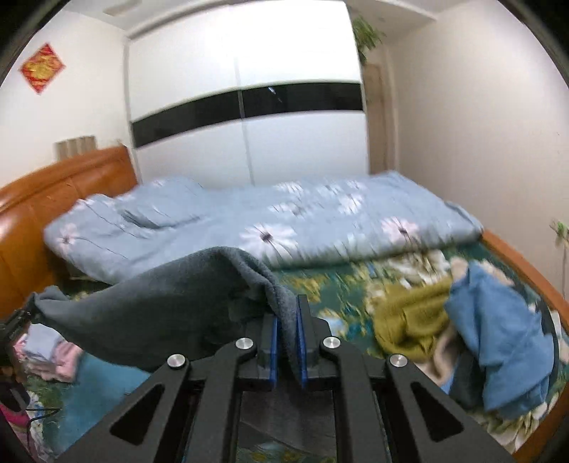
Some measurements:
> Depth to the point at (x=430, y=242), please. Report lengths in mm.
627
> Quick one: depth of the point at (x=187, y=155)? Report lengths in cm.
164.3
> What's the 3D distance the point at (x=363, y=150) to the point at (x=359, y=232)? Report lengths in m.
1.397
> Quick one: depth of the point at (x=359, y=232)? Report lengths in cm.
68.6
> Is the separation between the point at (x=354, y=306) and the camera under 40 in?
yes
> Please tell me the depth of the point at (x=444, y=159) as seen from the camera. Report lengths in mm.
1916
